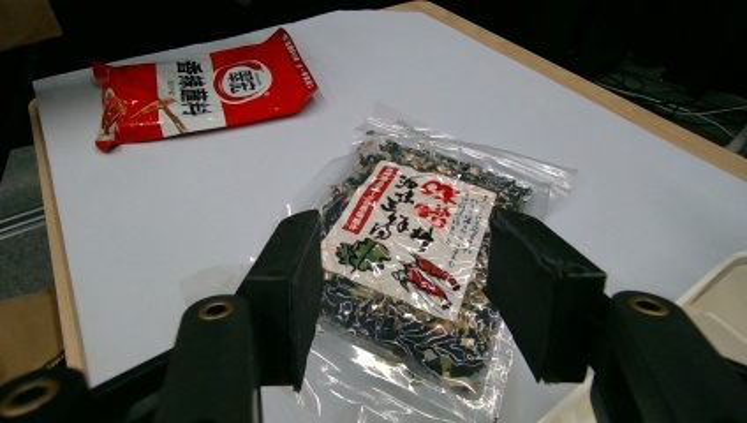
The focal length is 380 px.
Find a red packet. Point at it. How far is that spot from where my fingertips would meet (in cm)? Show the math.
Where the fingertips would meet: at (403, 234), depth: about 11.2 cm
Red packet: at (247, 83), depth: about 41.6 cm
Ahead = object depth - fingertip depth = 41.6 - 11.2 = 30.4 cm
Right of the fingertips: about -14.5 cm
Down from the fingertips: about -14.6 cm
Total distance = sqrt(ahead^2 + right^2 + down^2) = sqrt(30.4^2 + (-14.5)^2 + (-14.6)^2) = 36.7 cm
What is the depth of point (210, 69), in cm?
43.8
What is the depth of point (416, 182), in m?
0.31
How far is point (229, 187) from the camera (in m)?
0.32
